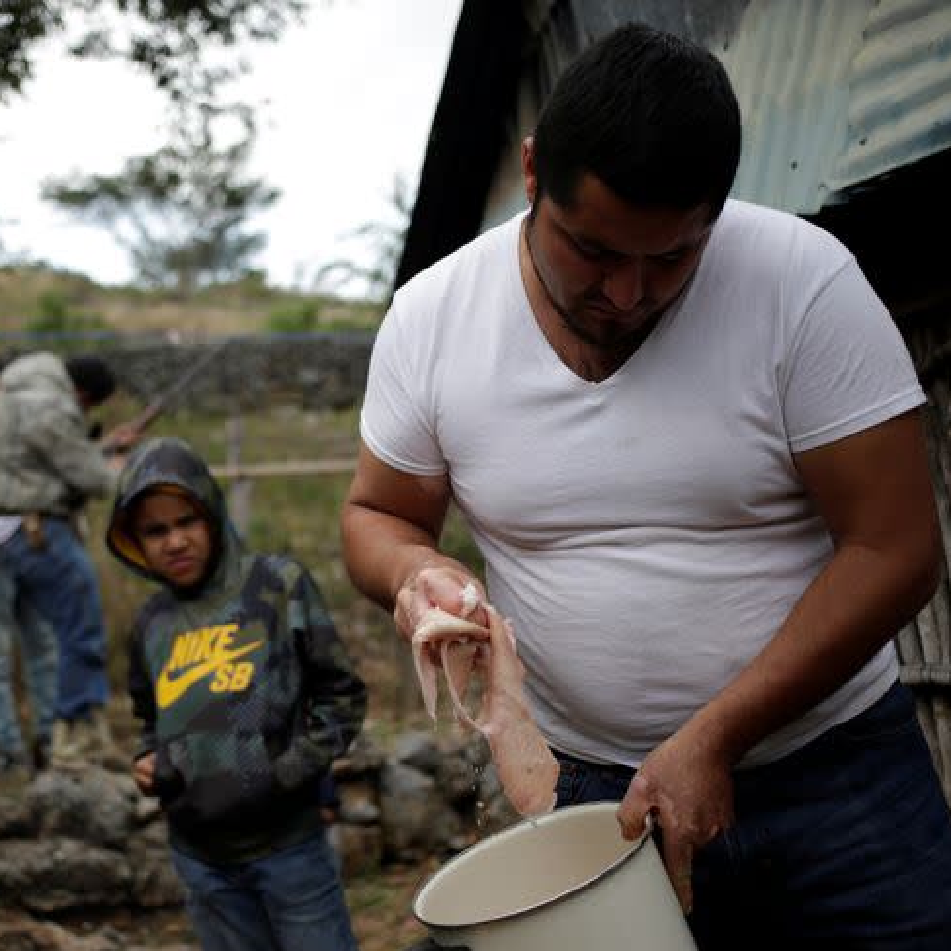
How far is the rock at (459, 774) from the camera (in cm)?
666.8
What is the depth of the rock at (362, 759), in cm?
653.1
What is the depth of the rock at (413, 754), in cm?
672.3
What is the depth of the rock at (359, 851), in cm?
634.4
